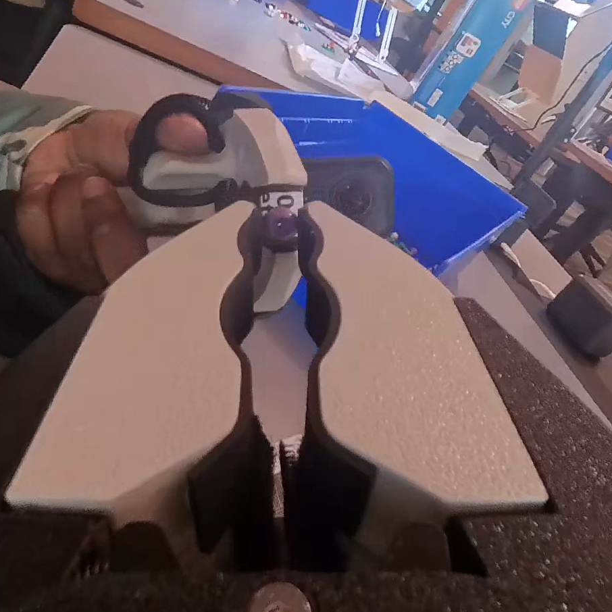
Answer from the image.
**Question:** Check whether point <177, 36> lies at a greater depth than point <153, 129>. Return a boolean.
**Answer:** true

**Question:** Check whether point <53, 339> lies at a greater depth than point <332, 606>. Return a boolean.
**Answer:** true

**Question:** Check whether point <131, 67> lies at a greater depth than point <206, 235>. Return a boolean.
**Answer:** true

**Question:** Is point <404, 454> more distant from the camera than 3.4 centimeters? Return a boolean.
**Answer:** true

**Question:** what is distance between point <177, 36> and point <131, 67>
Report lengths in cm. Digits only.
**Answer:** 10.1

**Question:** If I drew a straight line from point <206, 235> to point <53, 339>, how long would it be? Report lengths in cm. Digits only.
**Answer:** 3.7

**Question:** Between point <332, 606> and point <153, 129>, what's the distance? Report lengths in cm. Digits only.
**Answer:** 16.8

